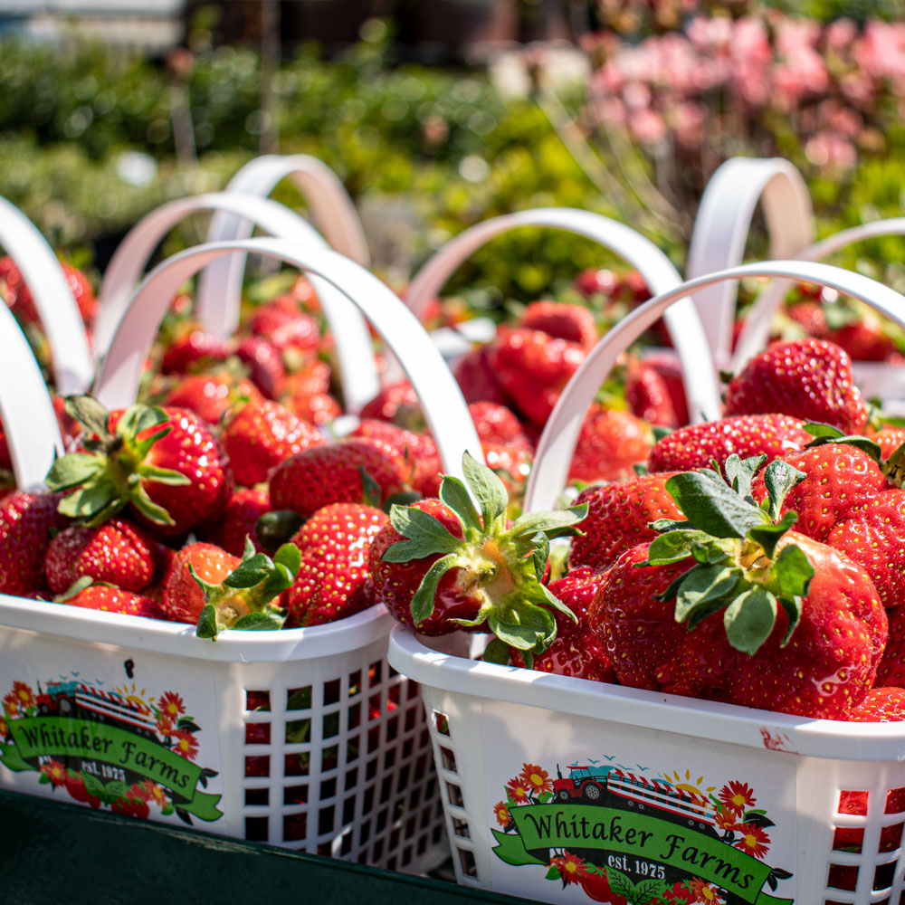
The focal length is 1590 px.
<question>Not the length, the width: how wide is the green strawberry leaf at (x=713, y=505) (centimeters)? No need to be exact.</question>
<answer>Roughly 1 centimetre.</answer>
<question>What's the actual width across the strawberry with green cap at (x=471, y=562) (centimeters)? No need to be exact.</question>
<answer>Roughly 4 centimetres.</answer>
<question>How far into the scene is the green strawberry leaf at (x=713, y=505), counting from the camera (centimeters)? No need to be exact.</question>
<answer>Roughly 36 centimetres.</answer>
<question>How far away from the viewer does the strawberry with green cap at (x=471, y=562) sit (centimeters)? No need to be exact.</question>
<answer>Roughly 40 centimetres.</answer>
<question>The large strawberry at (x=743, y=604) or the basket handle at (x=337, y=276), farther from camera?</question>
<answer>The basket handle.</answer>
